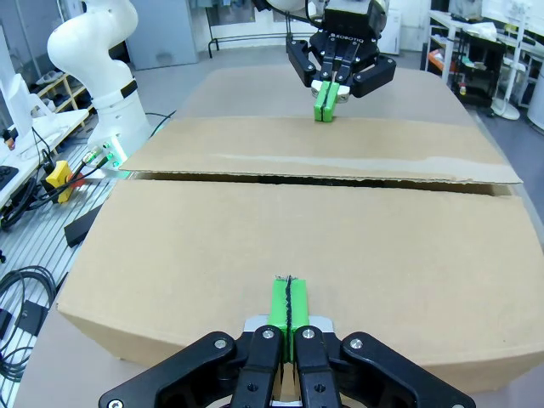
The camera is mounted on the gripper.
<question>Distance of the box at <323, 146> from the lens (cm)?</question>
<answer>26.3</answer>
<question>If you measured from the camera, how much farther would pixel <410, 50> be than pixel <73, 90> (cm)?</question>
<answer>71.4</answer>
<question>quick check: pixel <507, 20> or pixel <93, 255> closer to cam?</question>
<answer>pixel <93, 255></answer>
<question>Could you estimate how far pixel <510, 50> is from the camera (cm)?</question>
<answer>193.7</answer>
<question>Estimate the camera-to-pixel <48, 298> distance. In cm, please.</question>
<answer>45.6</answer>
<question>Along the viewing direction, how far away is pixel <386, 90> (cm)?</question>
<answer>57.8</answer>
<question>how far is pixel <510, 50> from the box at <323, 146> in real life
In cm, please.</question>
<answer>308.4</answer>
